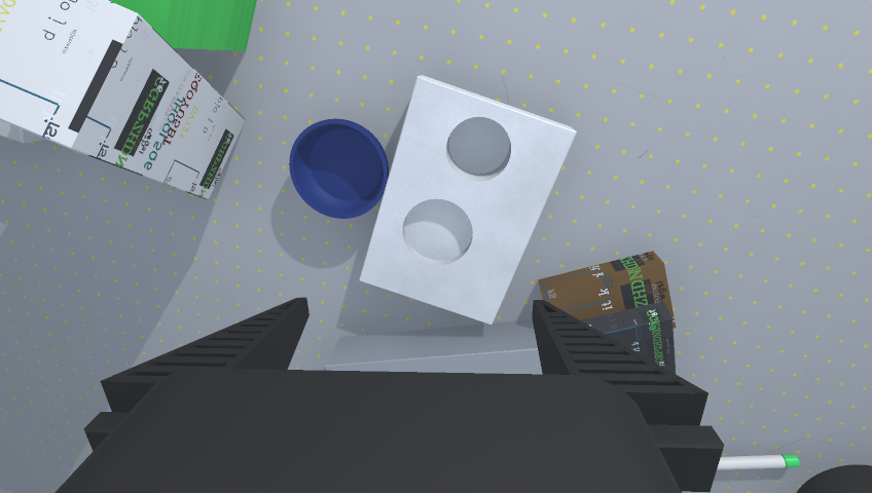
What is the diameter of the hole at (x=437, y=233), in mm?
37 mm

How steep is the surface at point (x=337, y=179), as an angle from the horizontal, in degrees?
0°

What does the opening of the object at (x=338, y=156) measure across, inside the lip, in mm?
48 mm

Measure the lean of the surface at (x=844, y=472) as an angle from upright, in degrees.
5°

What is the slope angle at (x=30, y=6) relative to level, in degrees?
27°

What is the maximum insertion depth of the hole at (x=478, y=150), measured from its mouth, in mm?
18 mm

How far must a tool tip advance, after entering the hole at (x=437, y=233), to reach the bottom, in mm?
7 mm

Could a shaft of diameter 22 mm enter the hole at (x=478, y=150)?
yes

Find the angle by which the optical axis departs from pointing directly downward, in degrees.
23°

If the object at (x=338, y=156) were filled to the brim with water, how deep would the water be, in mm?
13 mm

